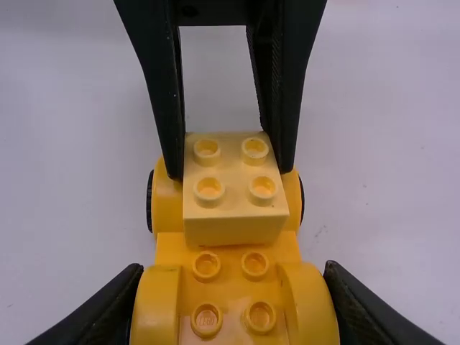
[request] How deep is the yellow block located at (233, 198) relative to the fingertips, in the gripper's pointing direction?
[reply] 0.3 in
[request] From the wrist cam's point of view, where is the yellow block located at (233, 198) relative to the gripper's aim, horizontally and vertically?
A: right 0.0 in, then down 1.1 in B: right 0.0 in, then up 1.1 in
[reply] B
